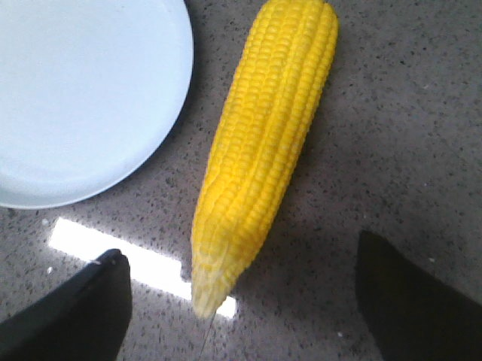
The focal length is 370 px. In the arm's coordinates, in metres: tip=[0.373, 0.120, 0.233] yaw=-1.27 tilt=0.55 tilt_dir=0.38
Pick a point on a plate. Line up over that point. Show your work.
Plate: pixel (96, 71)
Where the gripper would land: (254, 261)
Offset right in the image ≈ -0.102 m
Offset up in the image ≈ 0.123 m
Image right, in the arm's axes = (cos(yaw), sin(yaw)) = (cos(-1.27), sin(-1.27)) = (0.296, -0.955)
Image up, in the arm's axes = (-sin(yaw), cos(yaw)) = (0.955, 0.296)
Move = offset right × image right + offset up × image up = -0.102 × (0.296, -0.955) + 0.123 × (0.955, 0.296) = (0.087, 0.134) m
New position = tip + move = (0.373, 0.120) + (0.087, 0.134) = (0.460, 0.254) m
Distance to move = √(0.087² + 0.134²) = 0.160 m
Lined up before the move (within 0.02 m)? 0.160 ≥ 0.02, so no
